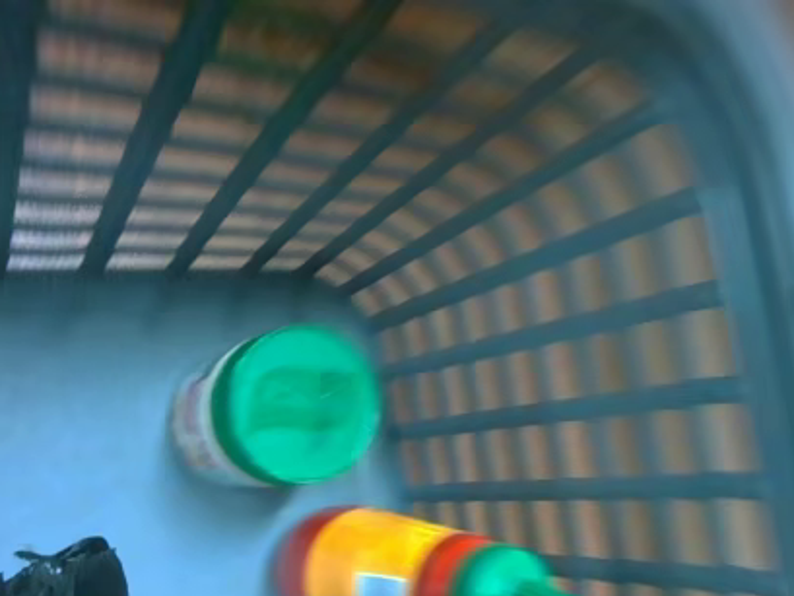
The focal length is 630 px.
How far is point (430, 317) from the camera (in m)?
0.33
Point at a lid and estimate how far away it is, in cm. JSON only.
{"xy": [296, 389], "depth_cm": 25.5}
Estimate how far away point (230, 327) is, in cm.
33.2
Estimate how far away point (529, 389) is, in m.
0.30
